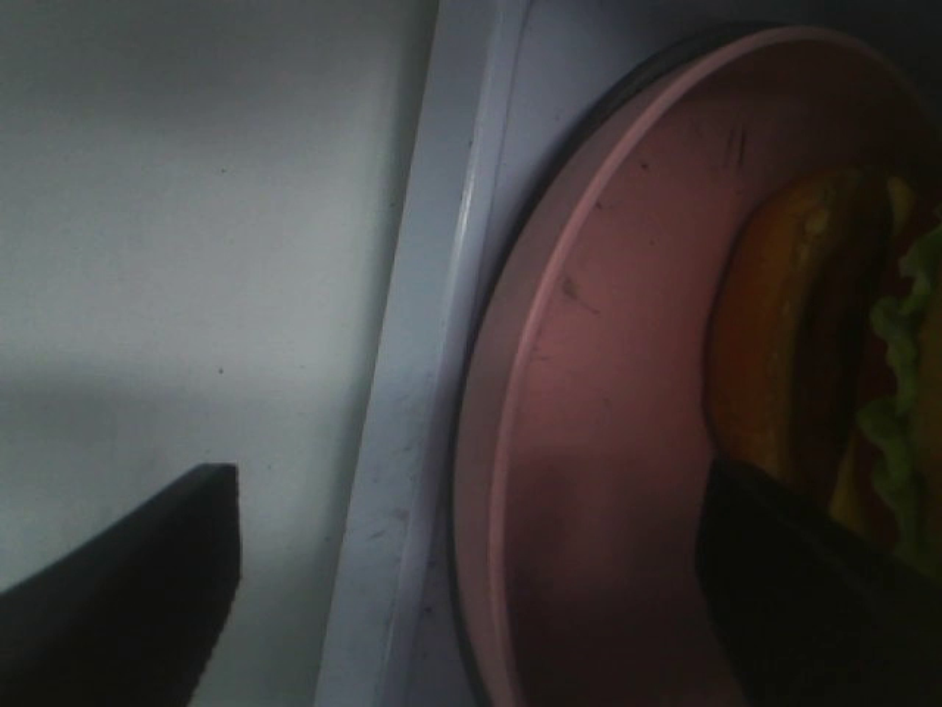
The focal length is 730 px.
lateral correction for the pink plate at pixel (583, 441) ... 3 cm right
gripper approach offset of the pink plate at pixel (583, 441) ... 6 cm
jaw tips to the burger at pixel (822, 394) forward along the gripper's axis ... 7 cm
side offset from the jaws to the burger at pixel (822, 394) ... 9 cm right
